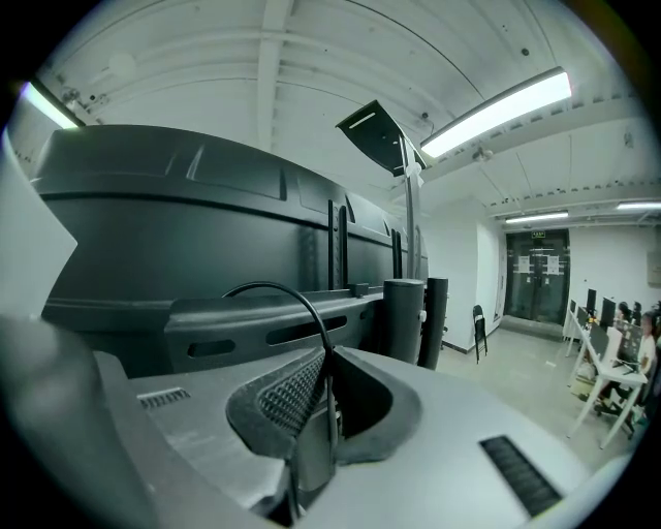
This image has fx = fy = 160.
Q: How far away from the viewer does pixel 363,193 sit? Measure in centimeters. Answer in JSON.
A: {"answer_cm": 241.9}
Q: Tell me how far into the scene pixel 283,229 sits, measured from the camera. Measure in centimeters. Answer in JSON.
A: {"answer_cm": 21.3}
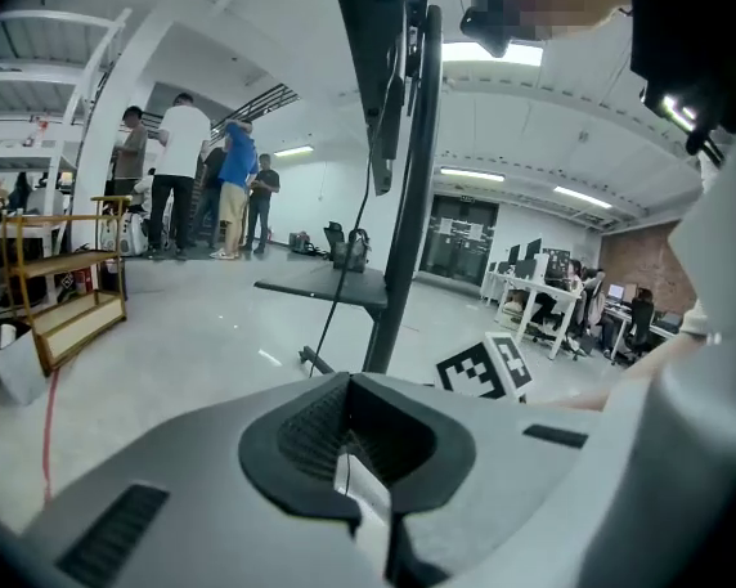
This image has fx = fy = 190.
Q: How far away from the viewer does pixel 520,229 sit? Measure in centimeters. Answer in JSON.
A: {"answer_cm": 396.5}
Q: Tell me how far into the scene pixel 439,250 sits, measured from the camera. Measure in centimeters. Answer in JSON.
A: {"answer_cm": 489.4}
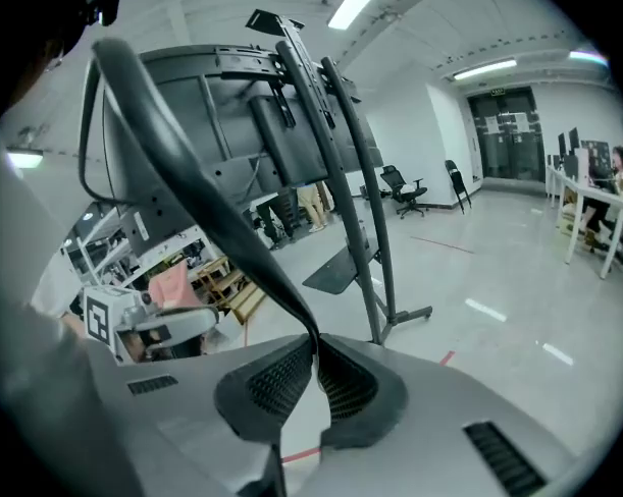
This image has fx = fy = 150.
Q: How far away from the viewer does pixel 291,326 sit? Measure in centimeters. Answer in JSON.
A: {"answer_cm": 128.6}
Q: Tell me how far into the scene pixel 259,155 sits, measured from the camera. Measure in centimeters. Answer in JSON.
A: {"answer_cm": 39.1}
